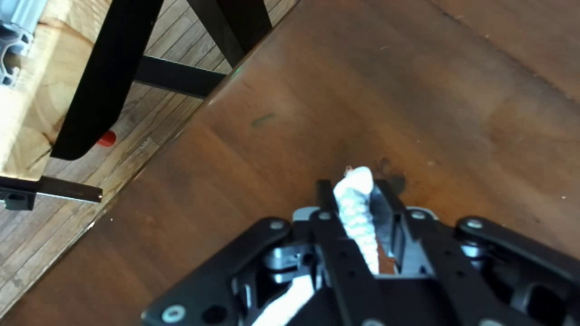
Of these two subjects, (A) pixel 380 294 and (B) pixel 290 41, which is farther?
(B) pixel 290 41

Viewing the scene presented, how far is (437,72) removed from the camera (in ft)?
0.616

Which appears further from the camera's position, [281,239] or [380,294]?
[281,239]

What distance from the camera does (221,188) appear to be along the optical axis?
0.196m

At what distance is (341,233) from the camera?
11.5cm

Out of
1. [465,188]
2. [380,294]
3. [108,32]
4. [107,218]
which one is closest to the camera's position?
[380,294]

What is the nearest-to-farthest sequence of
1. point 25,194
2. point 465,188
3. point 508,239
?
point 508,239 < point 465,188 < point 25,194

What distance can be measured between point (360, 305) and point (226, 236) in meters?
0.128

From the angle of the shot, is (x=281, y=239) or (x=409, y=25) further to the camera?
(x=409, y=25)

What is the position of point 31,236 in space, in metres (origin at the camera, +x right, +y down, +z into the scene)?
(-0.811, 0.222, 1.035)

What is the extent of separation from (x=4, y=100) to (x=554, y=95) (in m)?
0.315

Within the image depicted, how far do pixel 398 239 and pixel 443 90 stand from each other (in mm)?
93

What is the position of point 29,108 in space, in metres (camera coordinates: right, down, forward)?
(-0.164, -0.035, 0.208)

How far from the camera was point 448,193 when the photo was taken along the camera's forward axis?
0.579 ft

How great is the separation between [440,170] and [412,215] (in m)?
0.058

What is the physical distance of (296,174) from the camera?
190mm

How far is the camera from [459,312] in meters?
0.075

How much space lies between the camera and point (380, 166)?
0.604ft

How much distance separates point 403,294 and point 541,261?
0.153ft

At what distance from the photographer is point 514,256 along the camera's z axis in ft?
0.353

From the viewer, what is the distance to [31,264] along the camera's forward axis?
3.353ft

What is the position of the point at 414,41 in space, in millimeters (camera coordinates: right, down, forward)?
(71, -72, 192)

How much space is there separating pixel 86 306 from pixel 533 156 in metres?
0.262
